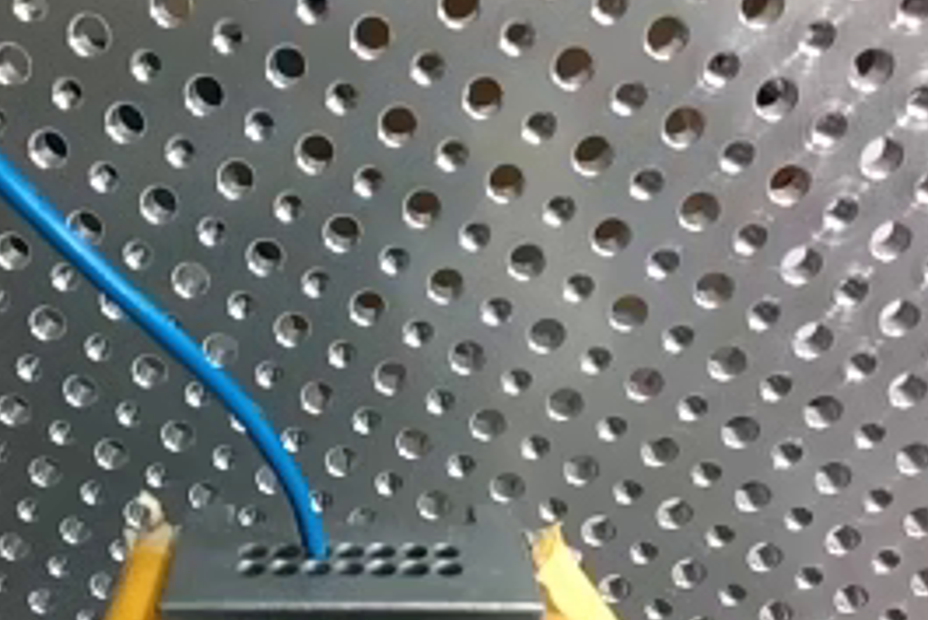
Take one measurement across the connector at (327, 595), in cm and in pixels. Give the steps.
True span ≈ 4.1 cm
Endpoints: (162, 595), (541, 595)
Span in the image = 541 - 162 = 379 px
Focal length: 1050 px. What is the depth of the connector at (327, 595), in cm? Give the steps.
Distance from the camera = focal length · true span / span in the image = 1050 · 4.1 / 379 = 11.4 cm
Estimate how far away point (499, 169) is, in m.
0.251
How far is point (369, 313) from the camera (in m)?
0.267
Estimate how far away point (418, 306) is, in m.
0.261
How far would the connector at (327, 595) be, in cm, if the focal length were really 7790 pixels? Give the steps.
Distance from the camera = focal length · true span / span in the image = 7790 · 4.1 / 379 = 84.3 cm
